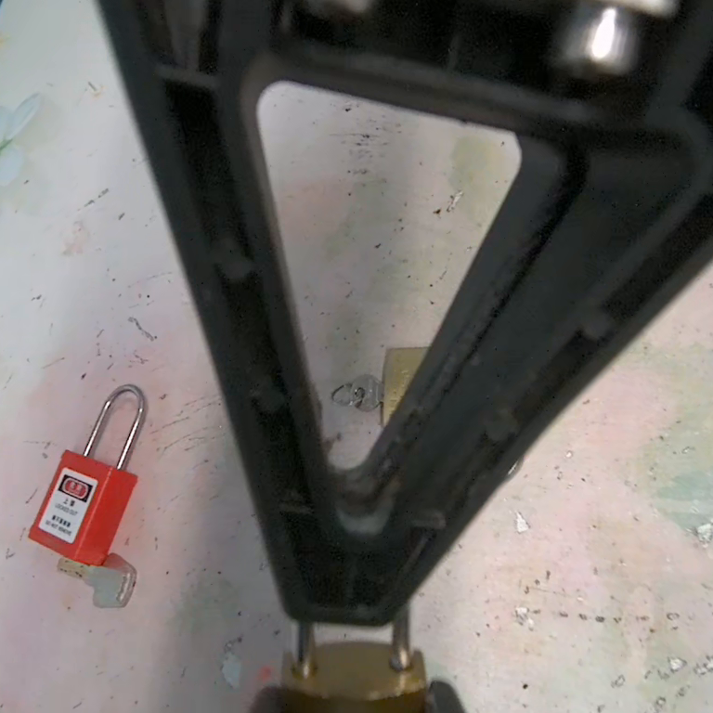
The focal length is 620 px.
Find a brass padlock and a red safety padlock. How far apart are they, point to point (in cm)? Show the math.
Brass padlock: pixel (352, 687), depth: about 8.8 cm
Red safety padlock: pixel (73, 528), depth: about 30.9 cm
Difference across the image: about 14.2 cm
Depth difference = 30.9 - 8.8 = 22.1 cm
Total distance = sqrt(difference across the image^2 + depth difference^2) = sqrt(14.2^2 + 22.1^2) = 26.3 cm
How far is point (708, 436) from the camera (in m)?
0.23
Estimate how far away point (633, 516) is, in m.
0.23
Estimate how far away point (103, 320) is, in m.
0.39
